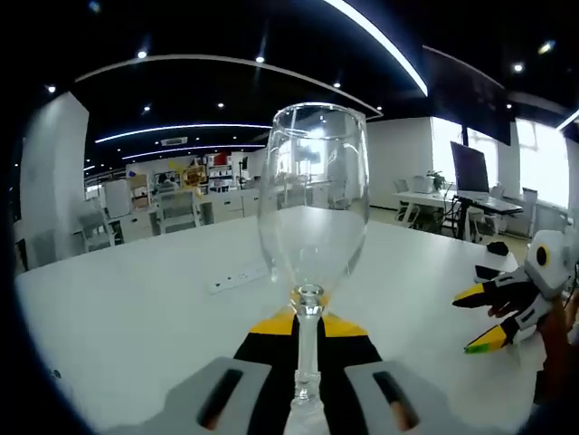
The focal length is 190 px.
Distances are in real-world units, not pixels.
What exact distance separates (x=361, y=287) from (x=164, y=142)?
615.4cm

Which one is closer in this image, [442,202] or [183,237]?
[183,237]

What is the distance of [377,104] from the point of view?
12.003 feet

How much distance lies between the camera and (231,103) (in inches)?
132.88

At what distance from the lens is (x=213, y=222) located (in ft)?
6.885

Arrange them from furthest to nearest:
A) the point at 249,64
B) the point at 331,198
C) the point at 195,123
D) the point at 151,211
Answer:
the point at 195,123 > the point at 249,64 > the point at 151,211 > the point at 331,198

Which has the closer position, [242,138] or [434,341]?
[434,341]

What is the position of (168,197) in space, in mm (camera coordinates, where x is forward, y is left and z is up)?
(1662, 1443, 283)

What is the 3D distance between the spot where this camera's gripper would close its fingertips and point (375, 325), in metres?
0.201

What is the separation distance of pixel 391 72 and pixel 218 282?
146.50 inches

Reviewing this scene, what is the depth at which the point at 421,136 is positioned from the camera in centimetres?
376.0

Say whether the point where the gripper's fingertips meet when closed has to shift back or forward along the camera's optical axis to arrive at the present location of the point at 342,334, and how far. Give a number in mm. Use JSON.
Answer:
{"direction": "back", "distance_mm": 47}

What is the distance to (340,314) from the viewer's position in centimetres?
28.6

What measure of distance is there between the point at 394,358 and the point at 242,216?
233.9 cm

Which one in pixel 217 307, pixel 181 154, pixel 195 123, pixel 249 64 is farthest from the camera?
pixel 181 154

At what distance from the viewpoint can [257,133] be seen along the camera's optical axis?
216.55 inches

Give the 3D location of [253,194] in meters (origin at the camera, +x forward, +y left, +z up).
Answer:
(2.440, 0.651, 0.384)

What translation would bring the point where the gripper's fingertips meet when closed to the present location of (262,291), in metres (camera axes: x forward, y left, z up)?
(0.234, 0.078, -0.085)

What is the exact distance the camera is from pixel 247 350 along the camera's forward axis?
0.211ft

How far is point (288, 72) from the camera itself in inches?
90.09

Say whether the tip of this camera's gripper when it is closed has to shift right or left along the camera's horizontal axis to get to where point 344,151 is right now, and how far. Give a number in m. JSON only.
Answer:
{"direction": "right", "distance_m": 0.020}

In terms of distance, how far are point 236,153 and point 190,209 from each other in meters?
4.649

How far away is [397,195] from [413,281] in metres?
2.035

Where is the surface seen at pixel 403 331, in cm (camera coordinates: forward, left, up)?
(22.5, -15.0, -16.2)

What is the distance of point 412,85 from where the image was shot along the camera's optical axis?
2.508 meters

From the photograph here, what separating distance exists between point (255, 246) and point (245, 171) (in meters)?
5.503
